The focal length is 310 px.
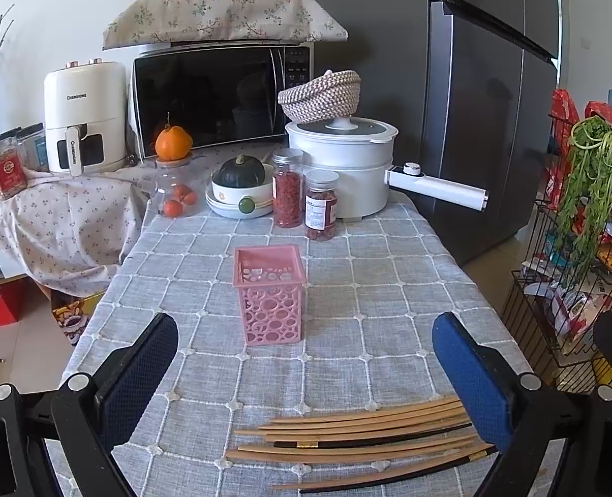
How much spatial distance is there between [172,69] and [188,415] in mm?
677

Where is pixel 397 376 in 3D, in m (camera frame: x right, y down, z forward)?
(0.104, 0.149, 0.329)

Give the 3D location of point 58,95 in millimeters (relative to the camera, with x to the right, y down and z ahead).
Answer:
(-602, -359, 509)

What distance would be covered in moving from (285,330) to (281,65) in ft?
2.11

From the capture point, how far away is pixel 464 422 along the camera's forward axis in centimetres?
26.1

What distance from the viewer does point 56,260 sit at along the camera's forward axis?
628mm

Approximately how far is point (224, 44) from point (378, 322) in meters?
0.68

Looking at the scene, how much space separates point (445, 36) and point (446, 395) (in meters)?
0.70

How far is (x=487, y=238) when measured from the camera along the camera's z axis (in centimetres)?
100.4

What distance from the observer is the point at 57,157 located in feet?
1.91

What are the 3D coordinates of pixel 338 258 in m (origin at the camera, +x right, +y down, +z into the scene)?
(0.056, 0.017, 0.534)

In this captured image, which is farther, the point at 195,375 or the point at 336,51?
the point at 336,51

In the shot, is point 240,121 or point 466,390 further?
point 240,121

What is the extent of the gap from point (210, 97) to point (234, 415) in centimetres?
66.7

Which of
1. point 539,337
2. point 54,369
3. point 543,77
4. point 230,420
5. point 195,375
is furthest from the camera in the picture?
point 543,77

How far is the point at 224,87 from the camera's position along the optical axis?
66.2 cm

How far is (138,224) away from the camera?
0.69 metres

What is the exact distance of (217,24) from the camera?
553 mm

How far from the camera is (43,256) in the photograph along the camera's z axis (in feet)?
1.98

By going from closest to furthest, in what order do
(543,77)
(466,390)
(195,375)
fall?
(466,390) → (195,375) → (543,77)

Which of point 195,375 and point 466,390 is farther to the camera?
point 195,375

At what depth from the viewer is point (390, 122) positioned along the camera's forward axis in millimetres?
788

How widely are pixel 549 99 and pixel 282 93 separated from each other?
1.10 metres
